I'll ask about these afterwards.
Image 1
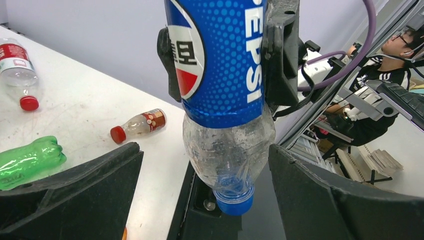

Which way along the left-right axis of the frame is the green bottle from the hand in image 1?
Left.
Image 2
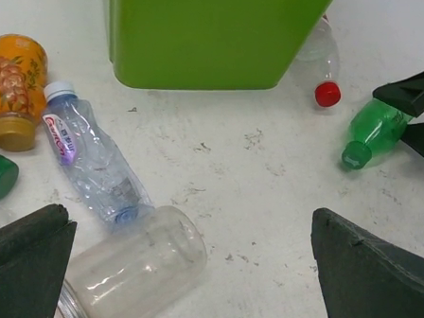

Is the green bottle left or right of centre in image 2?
Right.
